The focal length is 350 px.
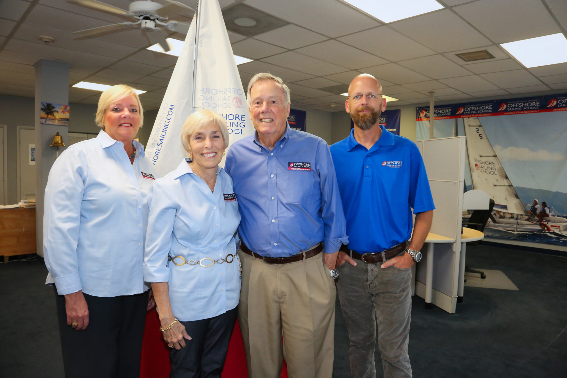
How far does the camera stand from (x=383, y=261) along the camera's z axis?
185cm

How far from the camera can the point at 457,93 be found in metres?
7.01

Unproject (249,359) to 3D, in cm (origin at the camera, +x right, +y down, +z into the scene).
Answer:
(-17, 84, 172)

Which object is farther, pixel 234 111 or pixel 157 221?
pixel 234 111

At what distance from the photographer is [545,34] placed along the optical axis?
3896 mm

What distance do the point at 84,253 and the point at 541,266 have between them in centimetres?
679

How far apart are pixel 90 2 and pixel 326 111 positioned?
8.03 m

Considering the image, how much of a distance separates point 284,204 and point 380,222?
56 cm

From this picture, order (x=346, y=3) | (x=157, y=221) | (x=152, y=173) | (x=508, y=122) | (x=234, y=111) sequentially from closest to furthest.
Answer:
(x=157, y=221)
(x=152, y=173)
(x=234, y=111)
(x=346, y=3)
(x=508, y=122)

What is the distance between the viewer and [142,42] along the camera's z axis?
4352 millimetres

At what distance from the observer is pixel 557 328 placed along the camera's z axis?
343 cm

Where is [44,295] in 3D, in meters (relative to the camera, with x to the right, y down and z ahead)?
(-2.81, 1.26, 4.14)

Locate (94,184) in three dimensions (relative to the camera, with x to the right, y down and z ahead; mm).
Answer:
(-799, -18, 1488)

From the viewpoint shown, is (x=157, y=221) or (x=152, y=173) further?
(x=152, y=173)

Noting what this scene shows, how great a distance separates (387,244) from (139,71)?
5458 millimetres

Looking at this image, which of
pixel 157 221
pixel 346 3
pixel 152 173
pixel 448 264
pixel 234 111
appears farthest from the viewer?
pixel 448 264

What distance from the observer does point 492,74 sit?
5.55 meters

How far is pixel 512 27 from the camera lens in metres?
3.69

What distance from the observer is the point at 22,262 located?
5535 mm

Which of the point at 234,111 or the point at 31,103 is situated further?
the point at 31,103

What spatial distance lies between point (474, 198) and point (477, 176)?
269 centimetres

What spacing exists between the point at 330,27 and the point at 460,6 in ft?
4.09

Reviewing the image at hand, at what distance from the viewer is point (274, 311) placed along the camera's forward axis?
65.1 inches
